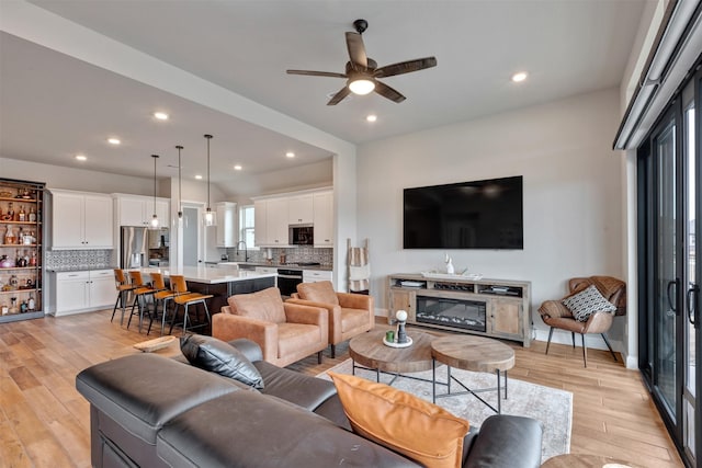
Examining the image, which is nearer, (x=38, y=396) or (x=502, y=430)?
(x=502, y=430)

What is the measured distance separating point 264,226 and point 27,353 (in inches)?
172

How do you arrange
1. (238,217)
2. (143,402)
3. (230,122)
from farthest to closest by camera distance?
(238,217) > (230,122) > (143,402)

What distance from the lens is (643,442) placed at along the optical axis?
87.8 inches

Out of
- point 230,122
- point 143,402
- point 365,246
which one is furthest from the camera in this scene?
point 365,246

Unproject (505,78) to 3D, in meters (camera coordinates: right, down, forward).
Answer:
(1.74, -1.76, 3.74)

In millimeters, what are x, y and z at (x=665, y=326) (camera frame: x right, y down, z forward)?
(2604, 764, 2750)

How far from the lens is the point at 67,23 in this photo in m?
2.73

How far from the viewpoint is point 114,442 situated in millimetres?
1567

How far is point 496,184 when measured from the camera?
4727mm

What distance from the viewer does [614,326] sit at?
13.0ft

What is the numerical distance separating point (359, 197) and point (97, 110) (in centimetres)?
399

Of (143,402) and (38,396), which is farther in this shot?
(38,396)

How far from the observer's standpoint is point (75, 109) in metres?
3.89

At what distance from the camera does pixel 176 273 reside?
534 cm

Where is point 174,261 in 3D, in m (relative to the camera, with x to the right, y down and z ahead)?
(-4.13, 0.64, 7.79)

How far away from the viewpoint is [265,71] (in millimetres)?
3553

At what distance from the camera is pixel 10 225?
608 cm

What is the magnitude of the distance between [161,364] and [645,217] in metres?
4.27

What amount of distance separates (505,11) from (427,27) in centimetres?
62

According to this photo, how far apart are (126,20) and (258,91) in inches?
58.5

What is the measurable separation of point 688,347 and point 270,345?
118 inches

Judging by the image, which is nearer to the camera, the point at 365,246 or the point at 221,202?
the point at 365,246
